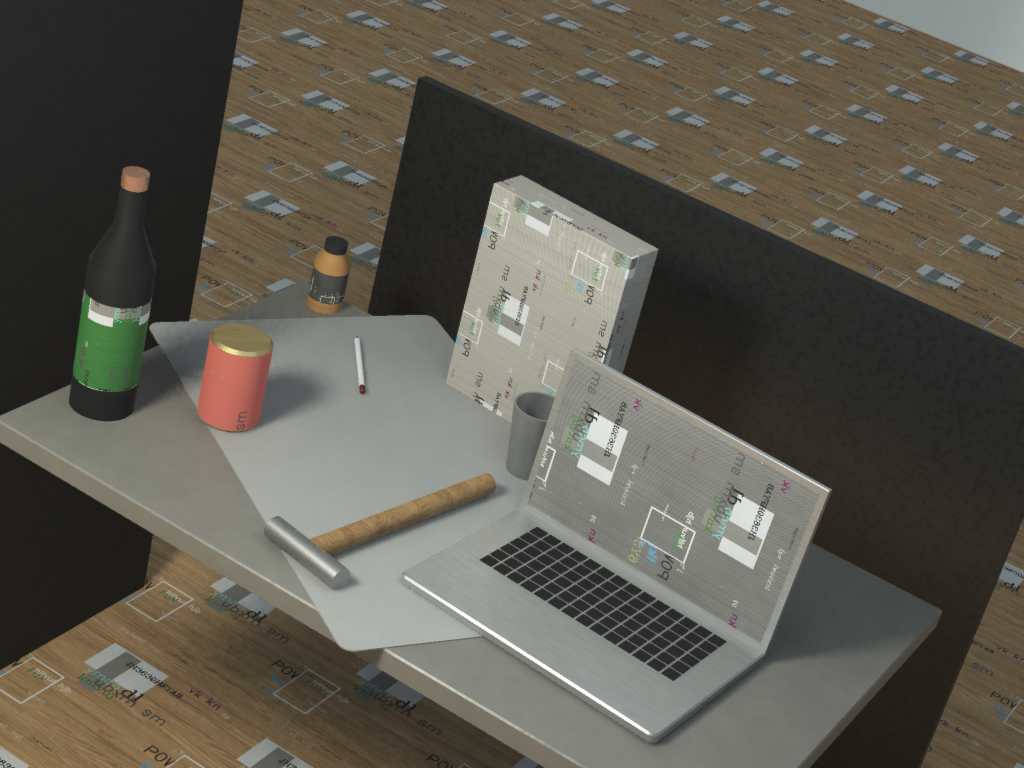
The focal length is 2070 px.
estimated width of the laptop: 1 foot
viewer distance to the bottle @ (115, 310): 8 feet
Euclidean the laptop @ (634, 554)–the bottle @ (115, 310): 2 feet
